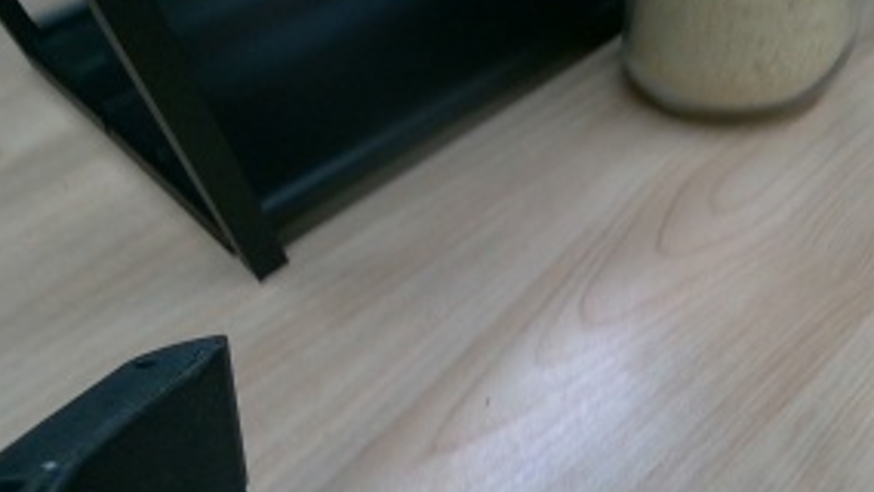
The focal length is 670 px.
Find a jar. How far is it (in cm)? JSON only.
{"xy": [737, 32], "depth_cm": 18.4}
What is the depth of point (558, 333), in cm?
16.0
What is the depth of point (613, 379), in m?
0.150
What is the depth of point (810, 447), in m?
0.133
